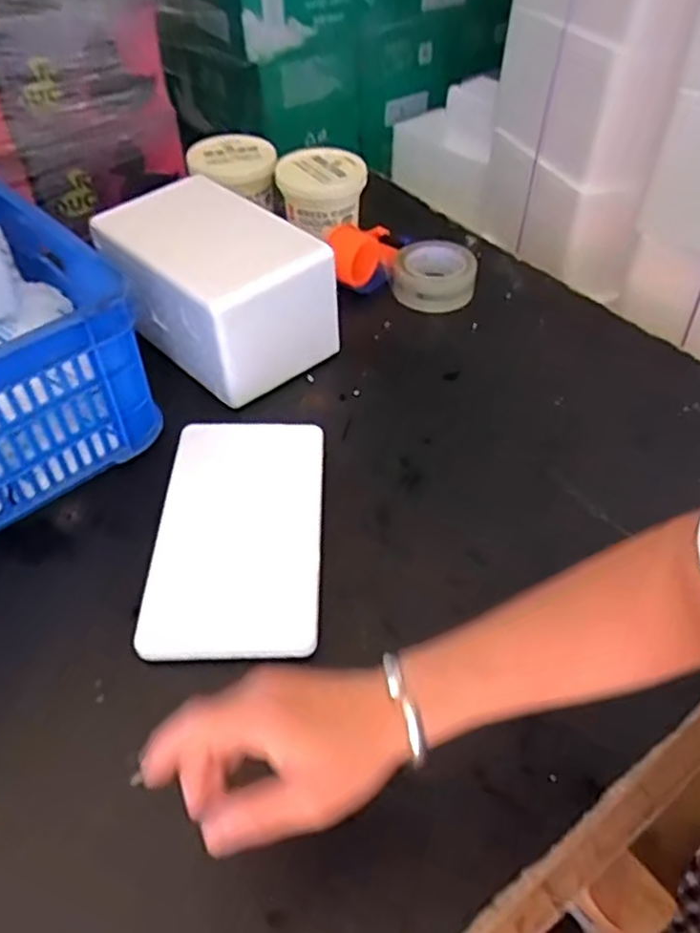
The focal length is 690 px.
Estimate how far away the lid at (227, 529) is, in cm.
63.8
